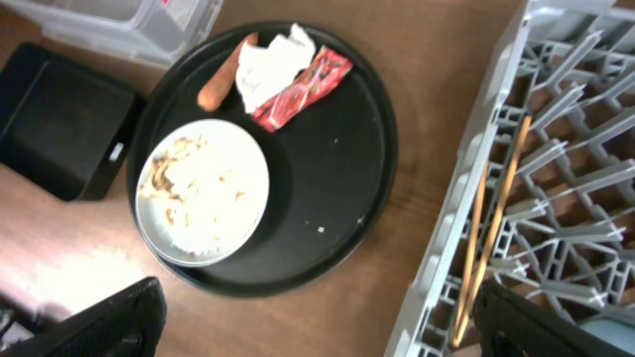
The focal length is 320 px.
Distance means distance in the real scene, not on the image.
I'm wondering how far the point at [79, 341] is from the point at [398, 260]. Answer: Approx. 33.6 centimeters.
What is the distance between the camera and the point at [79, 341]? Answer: Approx. 6.4 centimeters.
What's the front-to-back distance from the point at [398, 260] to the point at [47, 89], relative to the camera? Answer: Approx. 18.0 centimeters.
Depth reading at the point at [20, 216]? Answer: Approx. 49.6 centimeters.
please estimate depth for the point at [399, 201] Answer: Approx. 37.8 centimeters.
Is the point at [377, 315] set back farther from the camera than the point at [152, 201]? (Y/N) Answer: N.
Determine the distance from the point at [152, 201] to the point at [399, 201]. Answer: Approx. 32.1 centimeters.
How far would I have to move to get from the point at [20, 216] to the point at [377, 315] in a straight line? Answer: Approx. 55.4 centimeters.
